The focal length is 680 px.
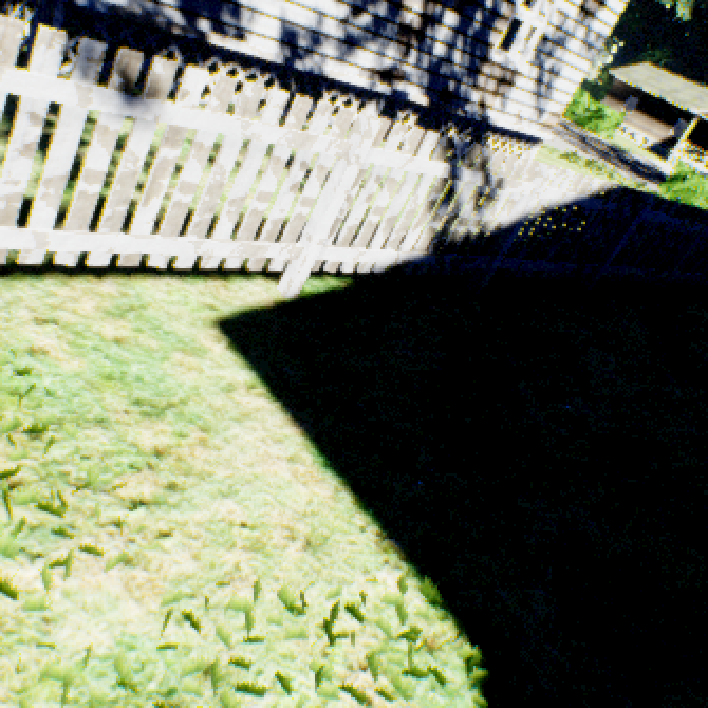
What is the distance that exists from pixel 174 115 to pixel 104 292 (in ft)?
3.89

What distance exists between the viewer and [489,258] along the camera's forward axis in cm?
647

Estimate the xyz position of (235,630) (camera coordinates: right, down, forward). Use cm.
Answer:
(-44, 98, 263)

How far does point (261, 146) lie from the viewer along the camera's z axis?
3885 mm

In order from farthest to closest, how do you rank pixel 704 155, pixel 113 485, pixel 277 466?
pixel 704 155
pixel 277 466
pixel 113 485

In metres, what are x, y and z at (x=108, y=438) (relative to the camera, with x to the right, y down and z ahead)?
(-1.11, 0.36, 3.06)

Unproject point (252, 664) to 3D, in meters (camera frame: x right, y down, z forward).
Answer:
(-0.37, 1.07, 2.56)

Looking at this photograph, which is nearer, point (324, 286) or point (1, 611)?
point (1, 611)

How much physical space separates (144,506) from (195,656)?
0.64 m

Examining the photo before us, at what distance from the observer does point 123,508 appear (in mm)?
2814

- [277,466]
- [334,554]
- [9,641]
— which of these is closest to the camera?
[9,641]

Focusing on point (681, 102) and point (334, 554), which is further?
point (681, 102)

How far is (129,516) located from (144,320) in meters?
1.41

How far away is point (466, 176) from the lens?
5.34 m

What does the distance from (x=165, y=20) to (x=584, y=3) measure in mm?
7998

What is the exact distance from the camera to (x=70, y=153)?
316cm

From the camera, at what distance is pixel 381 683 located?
2.73m

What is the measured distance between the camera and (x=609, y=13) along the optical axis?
12003mm

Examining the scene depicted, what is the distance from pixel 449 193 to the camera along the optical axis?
5.42m

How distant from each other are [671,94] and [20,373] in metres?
67.7

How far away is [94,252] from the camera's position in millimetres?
3650

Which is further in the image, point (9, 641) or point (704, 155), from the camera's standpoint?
point (704, 155)

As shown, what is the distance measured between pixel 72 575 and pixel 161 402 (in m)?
1.06
